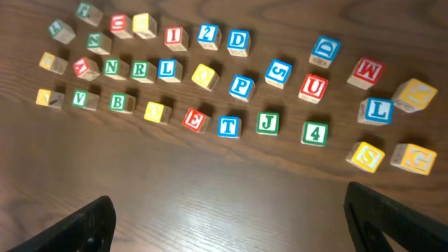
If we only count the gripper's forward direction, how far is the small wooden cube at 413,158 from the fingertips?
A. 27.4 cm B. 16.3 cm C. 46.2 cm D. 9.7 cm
B

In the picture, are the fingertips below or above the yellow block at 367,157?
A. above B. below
B

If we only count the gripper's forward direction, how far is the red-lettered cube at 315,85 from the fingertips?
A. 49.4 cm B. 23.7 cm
B

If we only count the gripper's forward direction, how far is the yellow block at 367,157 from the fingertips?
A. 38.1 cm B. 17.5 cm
B

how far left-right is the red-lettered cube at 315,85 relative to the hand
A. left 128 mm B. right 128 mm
B

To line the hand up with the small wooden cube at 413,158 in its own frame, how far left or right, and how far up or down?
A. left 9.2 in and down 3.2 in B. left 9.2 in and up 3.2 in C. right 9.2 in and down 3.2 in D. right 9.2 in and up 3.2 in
C

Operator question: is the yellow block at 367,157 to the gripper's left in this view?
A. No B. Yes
A

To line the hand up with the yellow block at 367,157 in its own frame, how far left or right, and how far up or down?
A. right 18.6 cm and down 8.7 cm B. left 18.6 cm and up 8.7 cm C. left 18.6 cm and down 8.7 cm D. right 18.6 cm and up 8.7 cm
A

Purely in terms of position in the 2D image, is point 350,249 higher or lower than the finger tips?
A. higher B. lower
B

